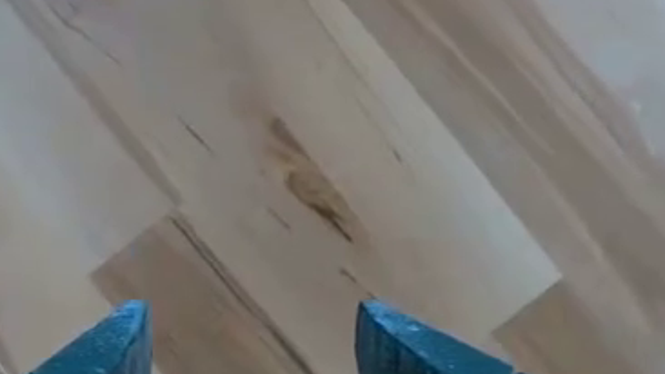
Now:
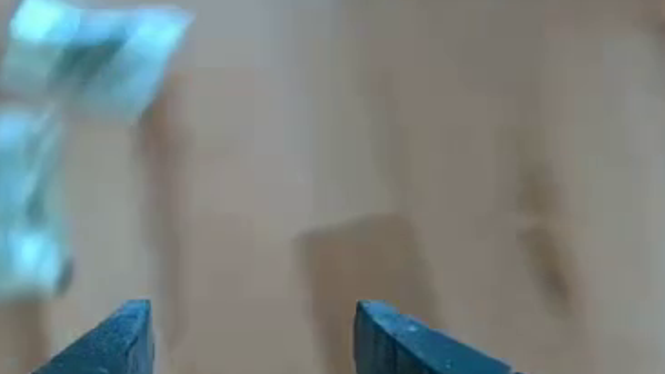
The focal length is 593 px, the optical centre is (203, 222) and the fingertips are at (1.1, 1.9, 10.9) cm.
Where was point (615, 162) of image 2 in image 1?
[335, 86]
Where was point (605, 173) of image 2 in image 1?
[331, 99]
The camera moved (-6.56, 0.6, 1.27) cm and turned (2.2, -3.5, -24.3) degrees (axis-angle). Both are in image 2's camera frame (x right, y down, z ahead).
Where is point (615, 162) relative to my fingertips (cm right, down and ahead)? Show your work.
Same point in image 1: (335, 86)
Lens distortion: small
Without the rotation = (335, 86) rotated by (-2.2, 3.5, 24.3) degrees = (412, 181)
Shift in x = 412 - 615 = -203 px
Pixels from centre = 412 - 203 = 209 px
Depth = (focal length * move right - pixels from centre * move ahead) / shift = (593 * (-6.56) - 209 * 1.27) / (-203) = (-3890.08 - 265.43) / (-203) = -4155.51 / (-203) = 20.5 cm
Right of the camera: about 14.4 cm
Down from the camera: about -2.1 cm
Offset = (right, down, depth) - fingertips = (14.4, -2.1, 20.5) - (1.1, 1.9, 10.9) = (13.3, -4.0, 9.6) cm
Between the fingers? no
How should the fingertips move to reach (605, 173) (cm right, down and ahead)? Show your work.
Same point in image 1: (331, 99)
Lens distortion: small
Without the rotation = (331, 99) rotated by (-2.2, 3.5, 24.3) degrees = (403, 192)
Shift in x = 403 - 605 = -202 px
Pixels from centre = 403 - 203 = 200 px
Depth = (focal length * move right - pixels from centre * move ahead) / shift = (593 * (-6.56) - 200 * 1.27) / (-202) = (-3890.08 - 254) / (-202) = -4144.08 / (-202) = 20.5 cm
Right of the camera: about 14.1 cm
Down from the camera: about -1.7 cm
Offset = (right, down, depth) - fingertips = (14.1, -1.7, 20.5) - (1.1, 1.9, 10.9) = (13.0, -3.6, 9.6) cm
Between the fingers? no
